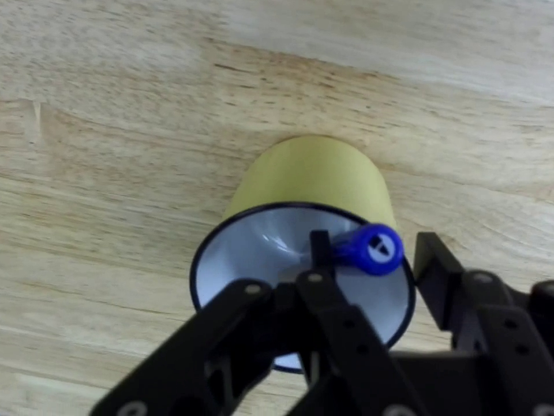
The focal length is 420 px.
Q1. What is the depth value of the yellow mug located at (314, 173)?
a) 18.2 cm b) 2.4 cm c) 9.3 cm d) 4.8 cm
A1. a

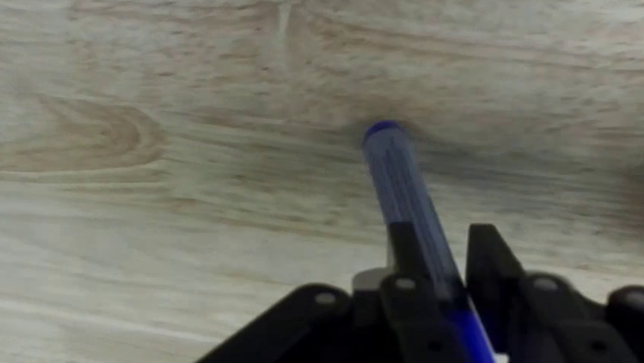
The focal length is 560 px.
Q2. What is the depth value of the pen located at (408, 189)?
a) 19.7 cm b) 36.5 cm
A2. a

